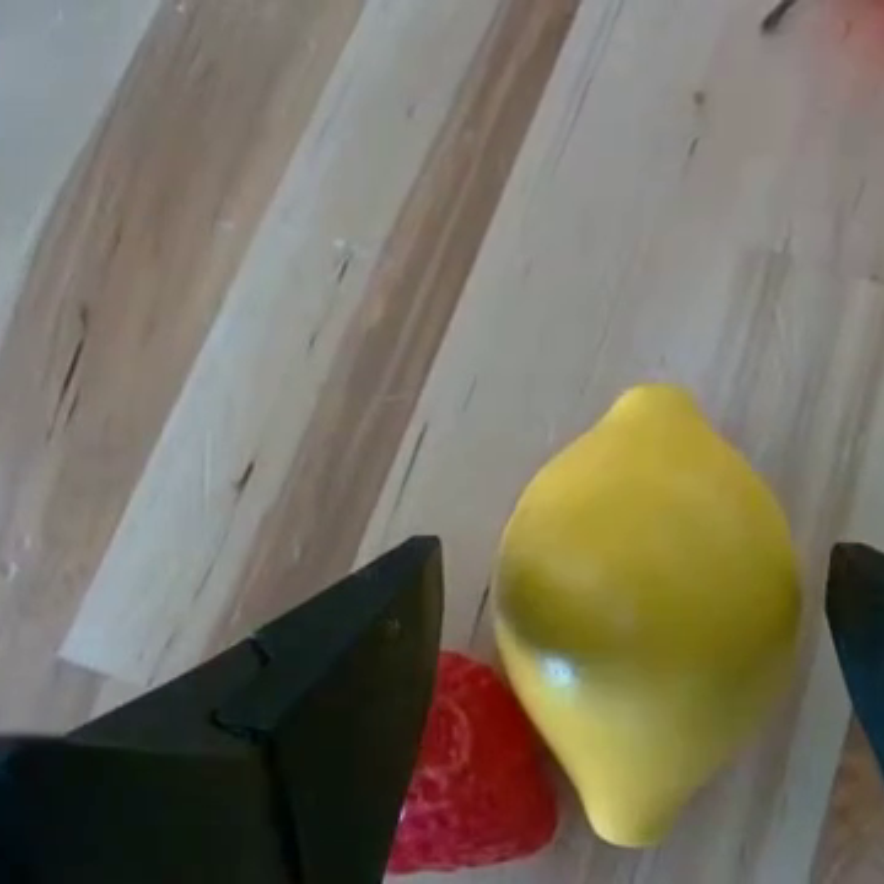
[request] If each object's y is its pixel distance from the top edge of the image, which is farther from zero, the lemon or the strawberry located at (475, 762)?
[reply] the strawberry
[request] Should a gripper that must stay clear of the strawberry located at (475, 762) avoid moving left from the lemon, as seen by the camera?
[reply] yes
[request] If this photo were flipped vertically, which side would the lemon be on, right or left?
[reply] right
